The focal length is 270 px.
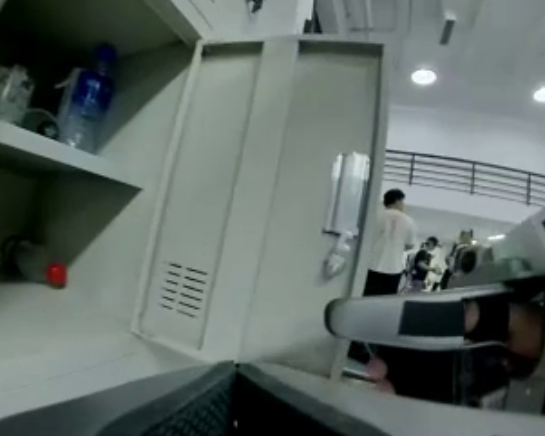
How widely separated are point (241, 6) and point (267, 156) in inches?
12.83

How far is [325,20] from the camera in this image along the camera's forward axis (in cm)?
429.3

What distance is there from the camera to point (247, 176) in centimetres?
31.2

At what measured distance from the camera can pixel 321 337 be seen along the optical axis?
282 millimetres

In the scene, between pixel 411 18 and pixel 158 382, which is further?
pixel 411 18

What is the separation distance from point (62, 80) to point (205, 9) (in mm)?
328

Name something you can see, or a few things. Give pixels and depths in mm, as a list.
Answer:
- compartment floor [15, 321]: 226 mm
- open locker [26, 11]: 258 mm
- bottle [82, 100]: 371 mm
- jar [6, 93]: 243 mm

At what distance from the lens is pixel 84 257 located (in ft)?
1.241

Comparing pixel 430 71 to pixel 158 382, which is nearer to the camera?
pixel 158 382

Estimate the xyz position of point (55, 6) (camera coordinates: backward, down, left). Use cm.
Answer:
(-26.2, -31.3, 29.6)

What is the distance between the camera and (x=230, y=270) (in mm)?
300

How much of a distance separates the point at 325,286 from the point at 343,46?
28.7cm

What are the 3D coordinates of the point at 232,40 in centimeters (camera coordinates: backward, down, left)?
(-33.3, -24.1, 4.8)

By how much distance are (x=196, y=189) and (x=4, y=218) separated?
0.430 meters

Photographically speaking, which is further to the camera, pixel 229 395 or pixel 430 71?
pixel 430 71

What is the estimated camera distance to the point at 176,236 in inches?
12.76

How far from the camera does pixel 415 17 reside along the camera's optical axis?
403.3cm

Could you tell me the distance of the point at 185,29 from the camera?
31.8 cm
